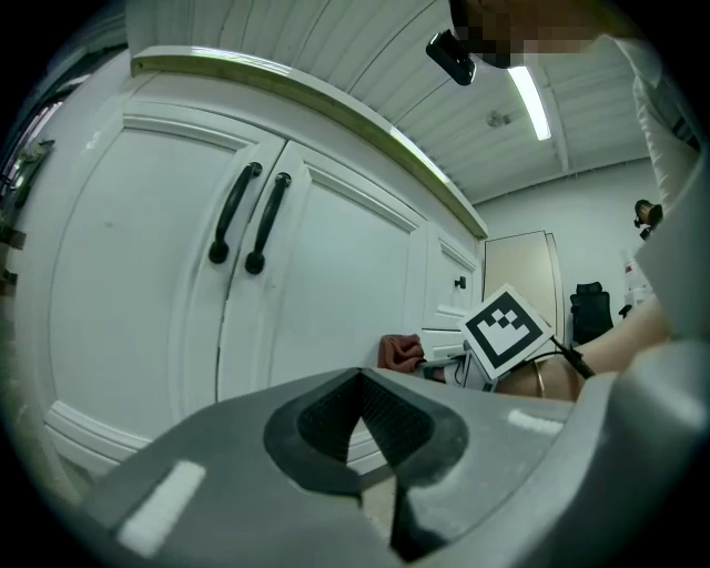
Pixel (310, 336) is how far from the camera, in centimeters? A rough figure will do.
18
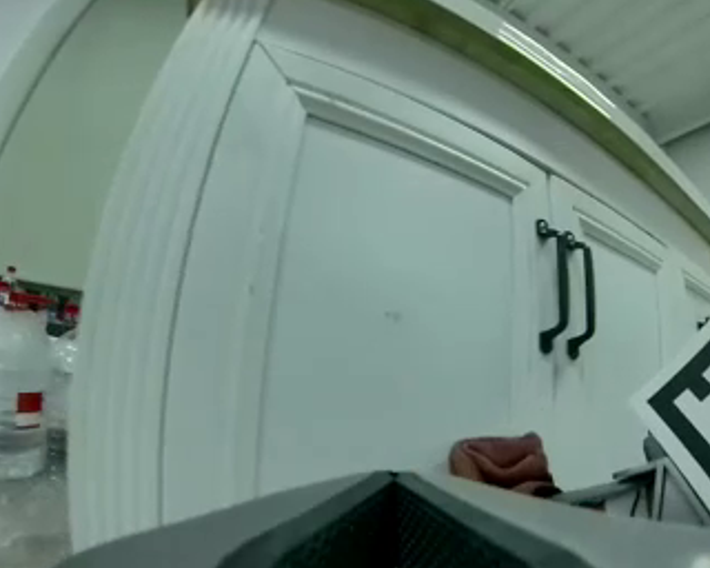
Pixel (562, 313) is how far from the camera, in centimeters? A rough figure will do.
25
